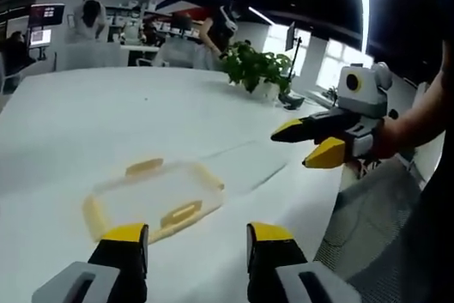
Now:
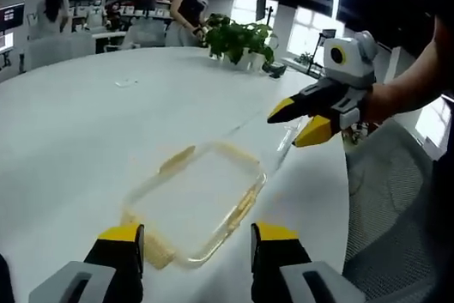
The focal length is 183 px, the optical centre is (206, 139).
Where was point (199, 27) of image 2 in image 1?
[225, 53]
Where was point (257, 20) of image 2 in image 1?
[285, 50]
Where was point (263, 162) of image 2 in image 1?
[229, 187]
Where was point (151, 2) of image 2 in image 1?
[188, 21]
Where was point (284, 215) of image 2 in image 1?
[228, 239]
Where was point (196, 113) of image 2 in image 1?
[186, 134]
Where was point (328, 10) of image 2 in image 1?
[358, 44]
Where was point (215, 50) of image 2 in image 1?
[234, 76]
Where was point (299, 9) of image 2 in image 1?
[331, 41]
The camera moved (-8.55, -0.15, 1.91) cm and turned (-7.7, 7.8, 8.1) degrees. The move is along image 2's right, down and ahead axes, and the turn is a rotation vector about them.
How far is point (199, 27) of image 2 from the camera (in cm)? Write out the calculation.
In image 1: (225, 53)
Lens distortion: too large to triangulate
Depth by eye ≈ 136.6 cm
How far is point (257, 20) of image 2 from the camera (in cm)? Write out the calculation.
In image 1: (285, 50)
Lens distortion: too large to triangulate
Depth by eye ≈ 209.8 cm
